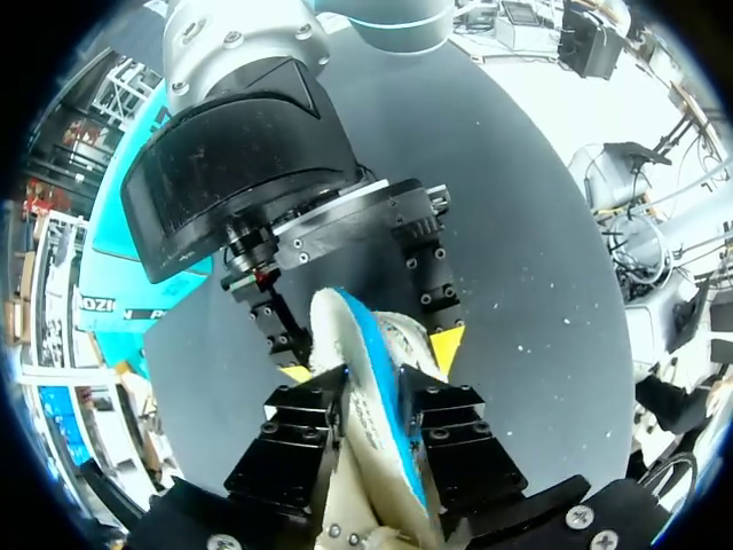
Q1. In this picture, how far from the camera is the spot at (449, 352)? Round it. Say it as you would aloud.
A1. Thirteen centimetres

Q2. Tell me the distance from the camera to the spot at (408, 79). Round it. Say it as you would aloud.
A2. Twenty centimetres

Q3. Looking at this photo, what's the depth of the spot at (459, 307)? Round it. Say it as you would aloud.
A3. Twelve centimetres

